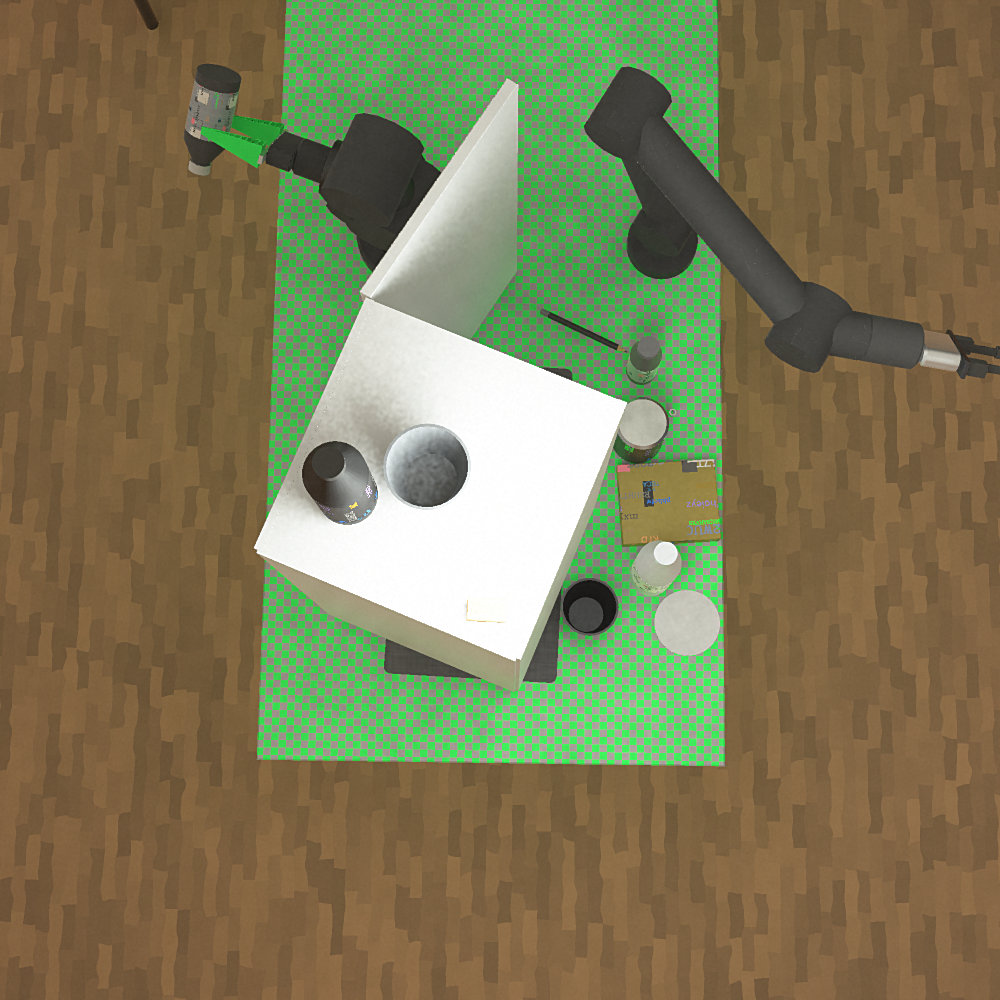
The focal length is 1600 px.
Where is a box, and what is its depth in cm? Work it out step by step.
Position in the image: (668, 502)
Endpoints: (619, 506), (717, 500)
Size in the image = √((717 - 619)² + (506 - 500)²) = 98 px
Real size ≈ 13.9 cm
Distance from the camera = focal length × real size / size in the image = 1600 × 13.9 / 98 = 226.9 cm
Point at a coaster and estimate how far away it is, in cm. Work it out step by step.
Position in the image: (687, 622)
Endpoints: (654, 623), (719, 623)
Size in the image = 719 - 654 = 65 px
Real size ≈ 9.2 cm
Distance from the camera = focal length × real size / size in the image = 1600 × 9.2 / 65 = 226.5 cm
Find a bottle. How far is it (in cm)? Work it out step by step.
Position in the image: (655, 568)
Endpoints: (638, 554), (671, 581)
Size in the image = √((671 - 638)² + (581 - 554)²) = 43 px
Real size ≈ 5.7 cm
Distance from the camera = focal length × real size / size in the image = 1600 × 5.7 / 43 = 212.1 cm
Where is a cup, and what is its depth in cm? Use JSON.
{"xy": [589, 606], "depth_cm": 226.5}
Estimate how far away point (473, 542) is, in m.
1.63
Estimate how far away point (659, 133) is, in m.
1.96
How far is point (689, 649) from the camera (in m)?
2.25
